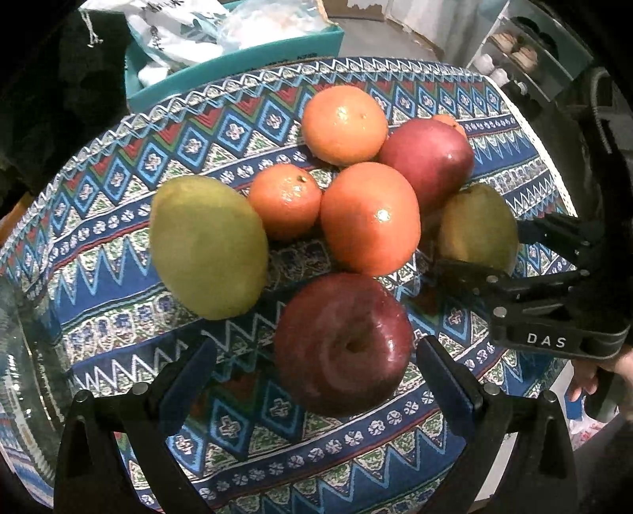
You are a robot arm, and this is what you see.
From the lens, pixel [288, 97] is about 17.5 centimeters away.
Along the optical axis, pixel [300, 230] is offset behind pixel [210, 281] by 3.8 centimeters.
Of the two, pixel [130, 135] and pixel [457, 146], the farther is pixel [130, 135].
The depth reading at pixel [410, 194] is 12.1 centimeters.
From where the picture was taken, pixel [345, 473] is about 11.9 centimeters away.
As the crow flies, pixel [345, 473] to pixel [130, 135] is 31.8 centimeters.
